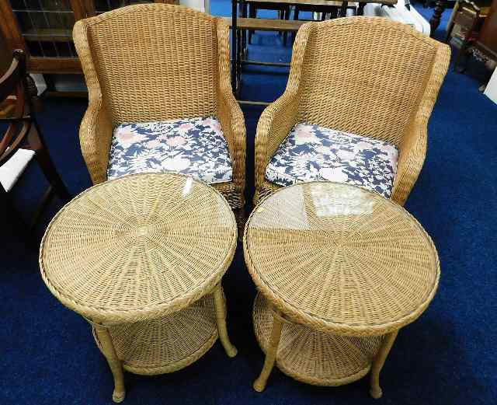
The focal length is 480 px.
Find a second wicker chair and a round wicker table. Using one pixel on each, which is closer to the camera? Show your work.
Second wicker chair: at (161, 97), depth ≈ 210.8 cm
Round wicker table: at (144, 270), depth ≈ 141.0 cm
Depths: 141.0 < 210.8
Closer: round wicker table
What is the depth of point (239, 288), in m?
1.950
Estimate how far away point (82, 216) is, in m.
1.553
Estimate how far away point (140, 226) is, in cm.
152.4
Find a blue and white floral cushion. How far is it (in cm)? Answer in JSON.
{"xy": [334, 158], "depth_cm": 191.4}
